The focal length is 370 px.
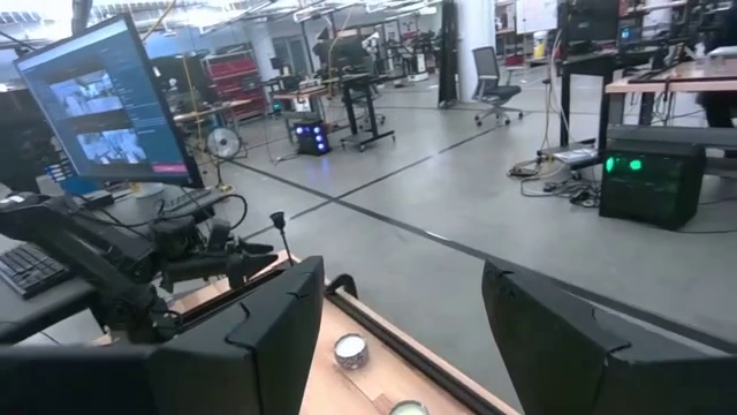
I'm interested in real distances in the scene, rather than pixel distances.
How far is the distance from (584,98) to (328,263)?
346.3cm

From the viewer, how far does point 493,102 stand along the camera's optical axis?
5477 mm

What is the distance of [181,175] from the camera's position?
1027 mm

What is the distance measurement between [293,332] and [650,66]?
356.0 centimetres

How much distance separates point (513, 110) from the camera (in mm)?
5454

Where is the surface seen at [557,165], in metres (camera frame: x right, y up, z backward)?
(1.796, 0.405, -3.522)

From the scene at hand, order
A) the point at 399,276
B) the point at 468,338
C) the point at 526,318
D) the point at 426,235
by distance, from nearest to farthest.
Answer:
the point at 526,318 → the point at 468,338 → the point at 399,276 → the point at 426,235

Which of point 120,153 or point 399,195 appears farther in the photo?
point 399,195

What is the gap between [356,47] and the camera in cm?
514.7

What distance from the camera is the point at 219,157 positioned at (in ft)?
19.188

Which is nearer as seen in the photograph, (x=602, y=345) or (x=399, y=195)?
(x=602, y=345)

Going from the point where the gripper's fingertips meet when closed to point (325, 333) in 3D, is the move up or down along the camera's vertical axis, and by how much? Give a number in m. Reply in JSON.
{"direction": "down", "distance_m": 0.239}

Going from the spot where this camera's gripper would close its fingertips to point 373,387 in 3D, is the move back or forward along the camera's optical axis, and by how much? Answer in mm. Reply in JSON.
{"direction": "forward", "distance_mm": 519}

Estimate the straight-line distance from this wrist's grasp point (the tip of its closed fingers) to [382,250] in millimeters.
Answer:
2670

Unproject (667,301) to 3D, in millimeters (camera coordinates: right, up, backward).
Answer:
(1460, -454, -1807)

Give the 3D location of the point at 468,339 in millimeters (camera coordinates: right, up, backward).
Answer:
(490, -642, -1828)

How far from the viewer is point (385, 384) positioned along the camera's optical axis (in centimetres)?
63.2

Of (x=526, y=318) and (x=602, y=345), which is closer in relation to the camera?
(x=602, y=345)

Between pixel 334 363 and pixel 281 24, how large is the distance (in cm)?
612.1

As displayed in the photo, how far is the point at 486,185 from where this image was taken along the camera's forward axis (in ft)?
11.447

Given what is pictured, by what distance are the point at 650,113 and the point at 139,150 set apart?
2943 mm

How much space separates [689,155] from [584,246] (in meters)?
0.767

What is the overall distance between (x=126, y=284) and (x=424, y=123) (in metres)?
5.594

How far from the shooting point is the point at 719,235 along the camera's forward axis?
7.189ft

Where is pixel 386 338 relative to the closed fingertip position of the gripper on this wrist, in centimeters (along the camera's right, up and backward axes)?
(2.5, -23.0, -60.7)

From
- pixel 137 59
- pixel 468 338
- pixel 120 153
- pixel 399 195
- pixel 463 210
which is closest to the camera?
pixel 137 59

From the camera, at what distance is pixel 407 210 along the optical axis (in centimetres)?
329.4
